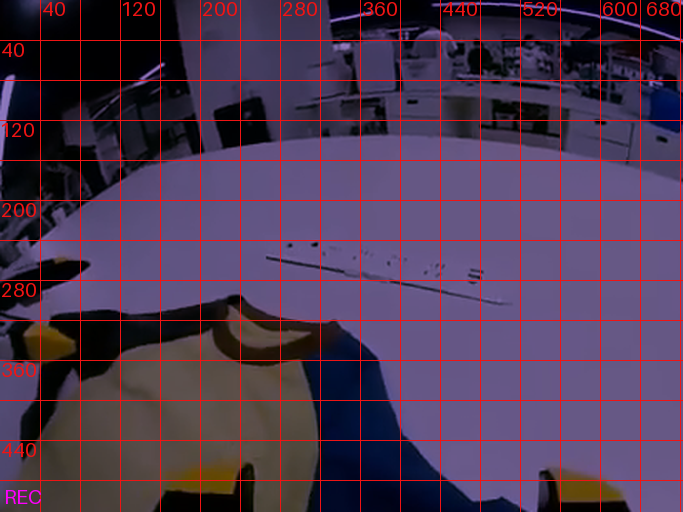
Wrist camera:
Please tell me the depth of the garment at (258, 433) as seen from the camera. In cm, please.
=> 21 cm
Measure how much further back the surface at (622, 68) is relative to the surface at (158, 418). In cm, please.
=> 301 cm
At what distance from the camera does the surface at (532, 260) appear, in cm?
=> 34 cm
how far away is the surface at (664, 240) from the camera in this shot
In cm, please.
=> 33 cm
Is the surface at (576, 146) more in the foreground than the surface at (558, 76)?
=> yes
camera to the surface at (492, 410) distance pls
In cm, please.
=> 20 cm
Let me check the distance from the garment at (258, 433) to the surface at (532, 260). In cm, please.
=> 32 cm
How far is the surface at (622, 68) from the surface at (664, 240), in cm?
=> 546 cm
